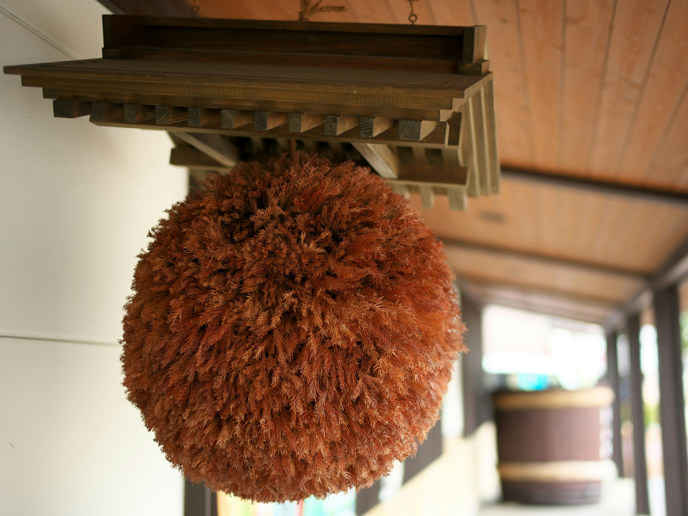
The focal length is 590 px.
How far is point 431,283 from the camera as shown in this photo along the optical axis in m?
1.06

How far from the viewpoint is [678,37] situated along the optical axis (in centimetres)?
156

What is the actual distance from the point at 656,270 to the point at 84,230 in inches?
162

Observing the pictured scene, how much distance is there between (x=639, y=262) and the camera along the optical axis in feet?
13.8

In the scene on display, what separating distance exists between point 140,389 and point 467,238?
3723 mm

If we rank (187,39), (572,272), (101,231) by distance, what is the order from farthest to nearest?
(572,272) > (101,231) > (187,39)

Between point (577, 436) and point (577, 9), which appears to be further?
point (577, 436)

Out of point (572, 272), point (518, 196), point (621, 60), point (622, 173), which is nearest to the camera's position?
point (621, 60)

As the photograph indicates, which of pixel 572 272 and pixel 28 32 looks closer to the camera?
pixel 28 32

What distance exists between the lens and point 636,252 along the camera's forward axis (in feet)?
12.9

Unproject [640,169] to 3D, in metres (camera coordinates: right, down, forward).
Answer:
(1.31, -0.39, 2.57)

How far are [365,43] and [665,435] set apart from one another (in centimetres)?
420

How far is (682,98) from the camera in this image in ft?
6.24

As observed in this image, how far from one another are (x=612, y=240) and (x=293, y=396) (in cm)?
338

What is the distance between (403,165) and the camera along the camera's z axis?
143cm

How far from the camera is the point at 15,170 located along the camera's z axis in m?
1.18

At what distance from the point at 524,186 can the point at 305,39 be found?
2168mm

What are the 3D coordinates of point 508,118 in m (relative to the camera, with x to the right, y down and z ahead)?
(0.66, -0.56, 2.33)

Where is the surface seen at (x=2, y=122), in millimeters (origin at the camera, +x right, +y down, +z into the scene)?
(-660, -263, 1155)

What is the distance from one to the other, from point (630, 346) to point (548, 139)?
4.25 m

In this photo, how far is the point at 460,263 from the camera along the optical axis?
5655mm

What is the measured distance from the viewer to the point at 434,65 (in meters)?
1.06
